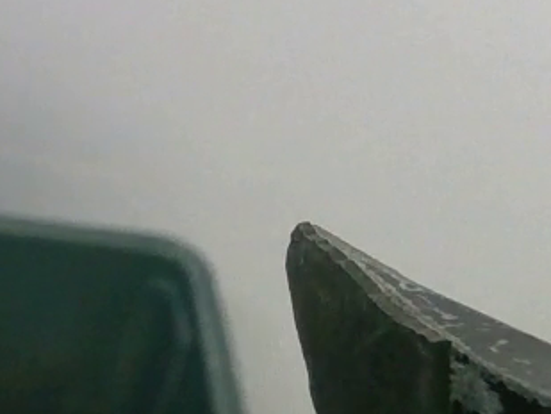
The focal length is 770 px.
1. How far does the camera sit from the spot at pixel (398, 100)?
16.2 inches
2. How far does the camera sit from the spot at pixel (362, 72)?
15.8 inches
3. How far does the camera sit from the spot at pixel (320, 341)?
5.3 inches
